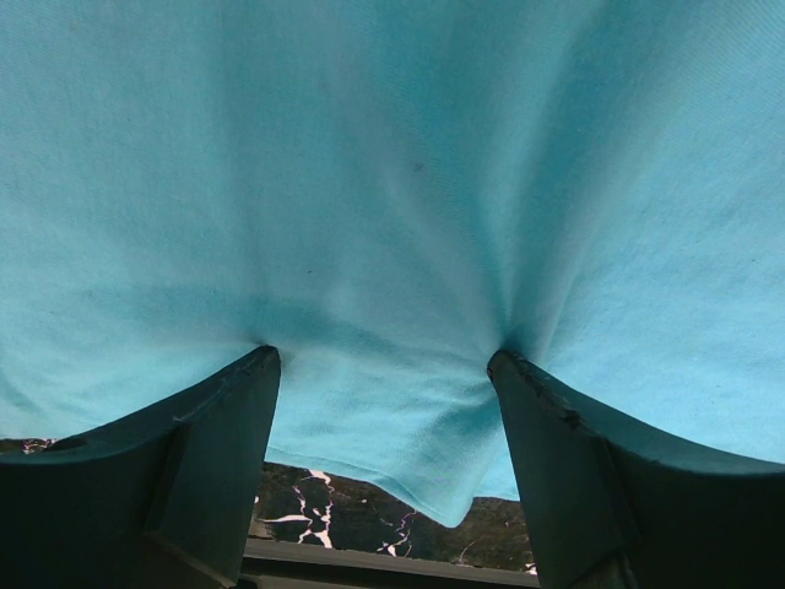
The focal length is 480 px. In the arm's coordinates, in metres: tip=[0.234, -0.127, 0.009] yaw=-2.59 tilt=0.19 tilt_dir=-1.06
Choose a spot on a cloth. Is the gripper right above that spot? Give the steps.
Cloth: at (390, 193)
Where the gripper would land: (388, 360)
Gap right in the picture ≈ 0.001 m
Gap up in the picture ≈ 0.057 m
Picture right, in the arm's axes = (cos(yaw), sin(yaw)) = (cos(-2.59), sin(-2.59)) = (-0.852, -0.524)
Picture up, in the arm's axes = (-sin(yaw), cos(yaw)) = (0.524, -0.852)
Move = gap right × picture right + gap up × picture up = 0.001 × (-0.852, -0.524) + 0.057 × (0.524, -0.852) = (0.029, -0.049) m
New position = tip + move = (0.234, -0.127) + (0.029, -0.049) = (0.263, -0.176) m
Distance to move = √(0.029² + (-0.049)²) = 0.057 m
Lined up (within 0.02 m)? 0.057 ≥ 0.02, so no
